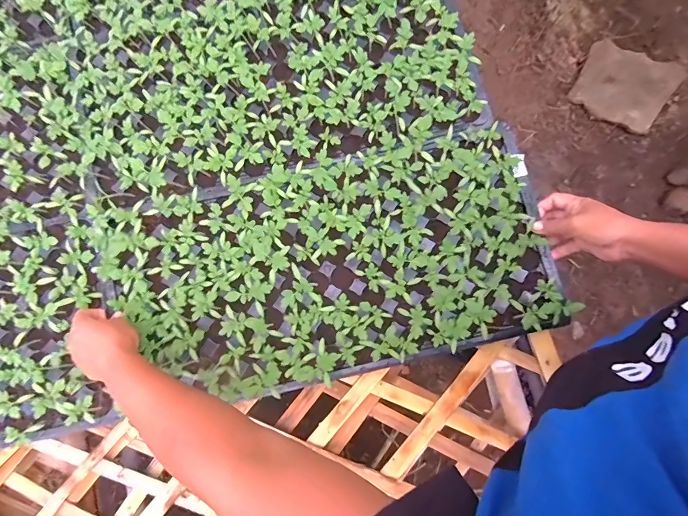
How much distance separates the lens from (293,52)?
518mm

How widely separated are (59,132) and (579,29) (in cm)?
168.6

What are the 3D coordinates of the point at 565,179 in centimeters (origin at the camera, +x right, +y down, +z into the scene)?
(83.8, -29.6, 136.8)

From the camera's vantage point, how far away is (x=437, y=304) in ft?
1.457

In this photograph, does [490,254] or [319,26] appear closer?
[490,254]

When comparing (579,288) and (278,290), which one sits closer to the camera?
(278,290)

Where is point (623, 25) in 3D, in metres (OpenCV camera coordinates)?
(1.052, -0.875, 1.361)

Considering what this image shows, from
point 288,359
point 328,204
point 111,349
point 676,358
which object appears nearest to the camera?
point 676,358

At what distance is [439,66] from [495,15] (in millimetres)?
1208

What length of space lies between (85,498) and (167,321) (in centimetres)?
31.6

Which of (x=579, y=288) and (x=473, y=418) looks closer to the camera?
(x=473, y=418)

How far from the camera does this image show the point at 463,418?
51.0 centimetres

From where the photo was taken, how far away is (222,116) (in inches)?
19.08

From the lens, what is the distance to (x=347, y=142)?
53.5 cm

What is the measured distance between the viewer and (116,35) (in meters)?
0.504

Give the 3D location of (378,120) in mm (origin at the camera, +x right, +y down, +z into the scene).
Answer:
(47, -186, 488)

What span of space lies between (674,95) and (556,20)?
50.5 centimetres

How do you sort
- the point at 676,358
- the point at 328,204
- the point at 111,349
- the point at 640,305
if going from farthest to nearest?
the point at 640,305 → the point at 328,204 → the point at 111,349 → the point at 676,358

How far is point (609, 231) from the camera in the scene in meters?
0.408

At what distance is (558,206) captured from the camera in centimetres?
47.8

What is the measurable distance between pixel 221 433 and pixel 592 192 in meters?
1.563

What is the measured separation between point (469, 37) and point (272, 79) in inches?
11.16

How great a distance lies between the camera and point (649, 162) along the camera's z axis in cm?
130.4
